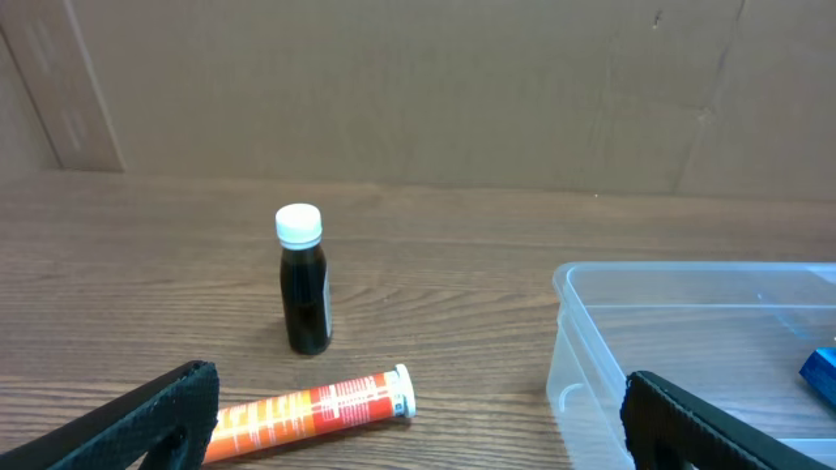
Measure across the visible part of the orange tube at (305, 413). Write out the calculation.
Real span ~ 2.6 cm
Edge pixels: (300, 392), (310, 435)
Span in pixels = sqrt((310 - 300)**2 + (435 - 392)**2) = 44 px
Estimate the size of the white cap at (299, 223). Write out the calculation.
Real span ~ 3.3 cm
Edge pixels: (299, 204), (299, 250)
Span in pixels = 250 - 204 = 46 px
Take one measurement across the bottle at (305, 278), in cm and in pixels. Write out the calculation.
Real span ~ 3.1 cm
Edge pixels: (281, 281), (327, 277)
Span in pixels = sqrt((327 - 281)**2 + (281 - 277)**2) = 46 px
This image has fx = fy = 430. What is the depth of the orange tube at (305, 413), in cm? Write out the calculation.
Depth = focal length * real span / span in pixels = 430 * 2.6 / 44 = 25.4 cm
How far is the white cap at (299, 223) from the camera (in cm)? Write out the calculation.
Depth = focal length * real span / span in pixels = 430 * 3.3 / 46 = 30.8 cm
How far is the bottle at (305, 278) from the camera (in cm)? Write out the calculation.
Depth = focal length * real span / span in pixels = 430 * 3.1 / 46 = 29.0 cm
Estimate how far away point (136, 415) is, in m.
0.069
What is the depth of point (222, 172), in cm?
61.5
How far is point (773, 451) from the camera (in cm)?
6.1
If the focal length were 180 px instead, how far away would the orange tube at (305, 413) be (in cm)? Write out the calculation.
Depth = focal length * real span / span in pixels = 180 * 2.6 / 44 = 10.6 cm
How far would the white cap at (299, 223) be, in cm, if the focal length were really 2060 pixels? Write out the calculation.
Depth = focal length * real span / span in pixels = 2060 * 3.3 / 46 = 147.8 cm
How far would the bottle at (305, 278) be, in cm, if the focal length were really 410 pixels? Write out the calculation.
Depth = focal length * real span / span in pixels = 410 * 3.1 / 46 = 27.6 cm
